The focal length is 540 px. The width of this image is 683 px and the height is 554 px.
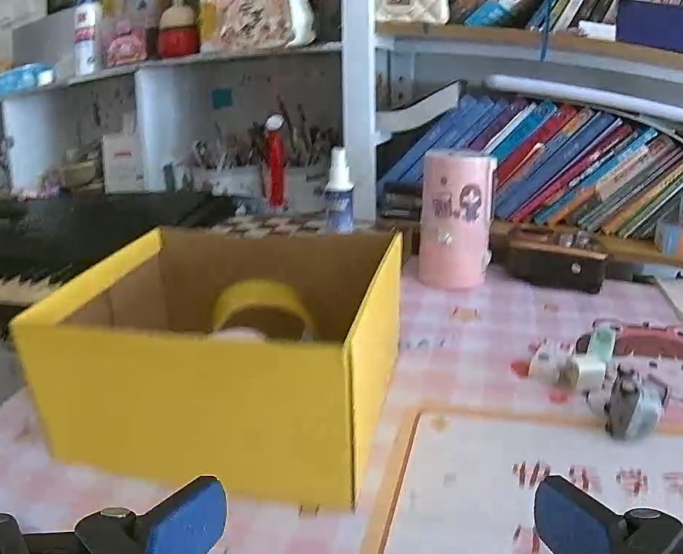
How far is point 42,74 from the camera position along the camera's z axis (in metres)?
0.972

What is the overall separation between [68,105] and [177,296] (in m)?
0.920

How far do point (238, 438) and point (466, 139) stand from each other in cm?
60.9

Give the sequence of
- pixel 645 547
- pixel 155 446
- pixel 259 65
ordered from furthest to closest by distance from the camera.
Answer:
pixel 259 65 > pixel 155 446 > pixel 645 547

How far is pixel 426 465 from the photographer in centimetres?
35.8

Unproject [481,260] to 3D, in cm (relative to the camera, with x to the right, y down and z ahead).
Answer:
(16.7, -2.2, 64.7)

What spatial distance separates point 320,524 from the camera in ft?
1.014

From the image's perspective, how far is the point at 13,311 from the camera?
65.3cm

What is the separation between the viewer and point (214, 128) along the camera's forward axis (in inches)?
43.17

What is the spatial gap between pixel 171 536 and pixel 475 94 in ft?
2.572

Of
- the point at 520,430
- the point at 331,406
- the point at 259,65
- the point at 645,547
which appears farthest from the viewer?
the point at 259,65

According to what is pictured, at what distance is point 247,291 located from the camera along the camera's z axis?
445 mm

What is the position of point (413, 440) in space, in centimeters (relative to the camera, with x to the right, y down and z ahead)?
(5.2, 11.7, 38.3)

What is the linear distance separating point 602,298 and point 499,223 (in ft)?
0.636

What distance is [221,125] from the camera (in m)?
1.103

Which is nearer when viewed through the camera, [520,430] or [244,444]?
[244,444]

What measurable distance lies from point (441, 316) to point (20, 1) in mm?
1380

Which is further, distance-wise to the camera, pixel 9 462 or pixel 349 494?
pixel 9 462

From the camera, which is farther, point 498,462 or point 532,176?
point 532,176

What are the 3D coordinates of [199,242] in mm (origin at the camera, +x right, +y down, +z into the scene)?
(-131, -34, 503)

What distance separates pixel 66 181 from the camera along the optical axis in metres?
1.087

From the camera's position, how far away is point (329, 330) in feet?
1.644

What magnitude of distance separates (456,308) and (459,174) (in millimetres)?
152
